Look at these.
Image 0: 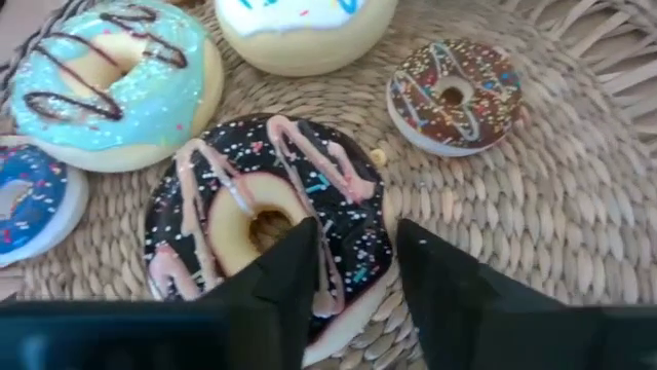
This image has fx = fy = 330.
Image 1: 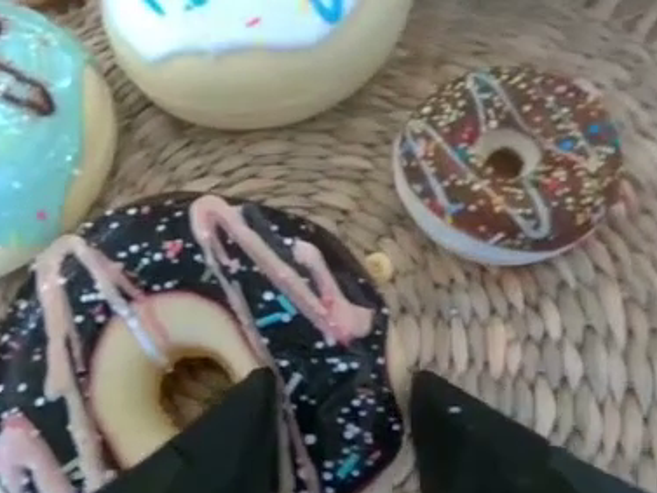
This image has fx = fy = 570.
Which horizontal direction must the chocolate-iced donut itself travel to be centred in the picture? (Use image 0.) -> Left.
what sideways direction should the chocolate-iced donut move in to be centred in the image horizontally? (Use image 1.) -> Left.
